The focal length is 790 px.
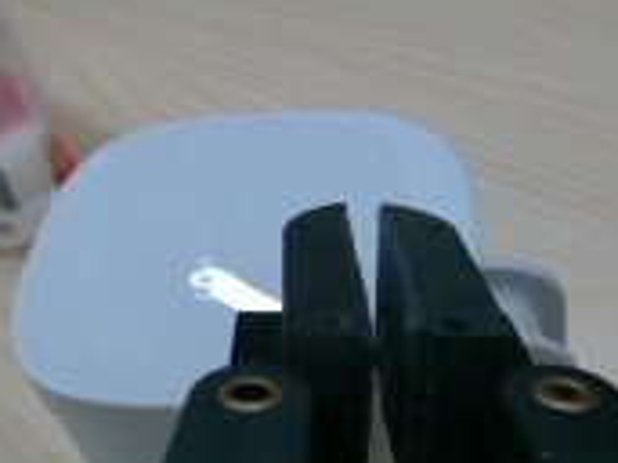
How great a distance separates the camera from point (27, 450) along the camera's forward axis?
0.257 metres

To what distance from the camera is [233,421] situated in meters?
0.069

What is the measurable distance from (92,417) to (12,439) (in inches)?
6.16

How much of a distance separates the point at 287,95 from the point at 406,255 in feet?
0.930

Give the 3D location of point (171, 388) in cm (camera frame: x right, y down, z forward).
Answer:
(-2.1, 2.4, 11.9)

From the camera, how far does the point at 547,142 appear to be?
1.057 ft

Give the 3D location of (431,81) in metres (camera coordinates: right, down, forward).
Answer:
(0.057, -0.069, 0.363)

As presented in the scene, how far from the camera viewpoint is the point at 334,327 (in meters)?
0.081

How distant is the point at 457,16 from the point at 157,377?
1.050ft

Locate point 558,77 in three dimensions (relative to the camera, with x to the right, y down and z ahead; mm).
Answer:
(111, -69, 351)

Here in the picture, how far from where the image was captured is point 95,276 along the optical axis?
0.152 m

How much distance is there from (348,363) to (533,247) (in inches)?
8.64

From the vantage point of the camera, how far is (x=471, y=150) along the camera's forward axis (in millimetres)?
327

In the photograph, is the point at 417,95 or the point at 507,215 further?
the point at 417,95

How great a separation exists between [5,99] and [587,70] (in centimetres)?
24.6

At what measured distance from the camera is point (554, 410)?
7.1 centimetres

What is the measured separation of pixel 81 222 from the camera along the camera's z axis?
16.6 centimetres

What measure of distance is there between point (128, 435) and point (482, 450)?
0.221ft

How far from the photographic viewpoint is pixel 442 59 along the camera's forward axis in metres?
0.374

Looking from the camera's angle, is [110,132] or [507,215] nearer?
[507,215]
